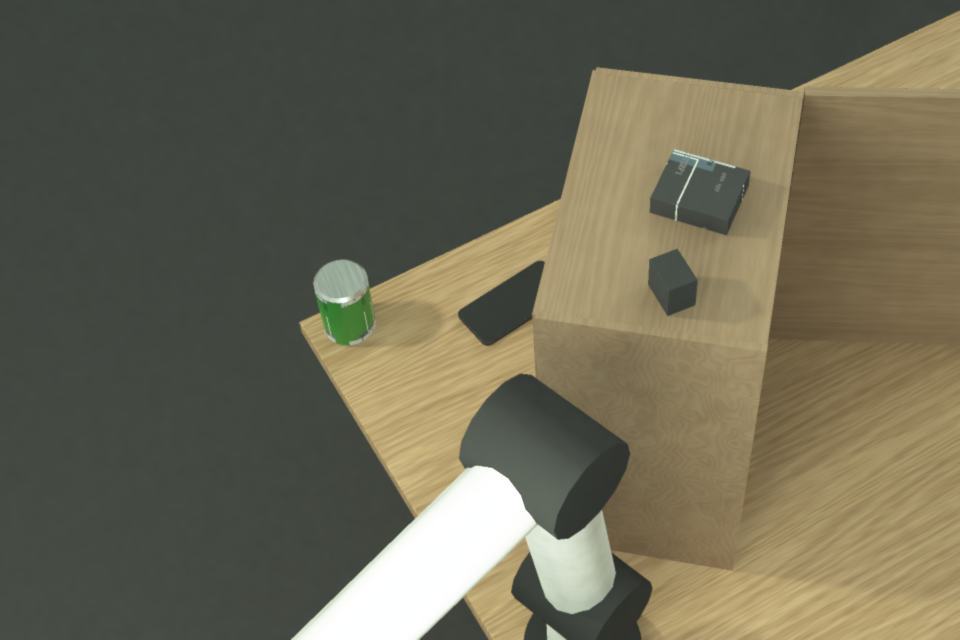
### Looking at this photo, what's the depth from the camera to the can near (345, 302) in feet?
7.1 ft

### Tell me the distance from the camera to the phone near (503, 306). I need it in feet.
7.4 ft

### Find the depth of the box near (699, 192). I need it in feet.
5.6 ft

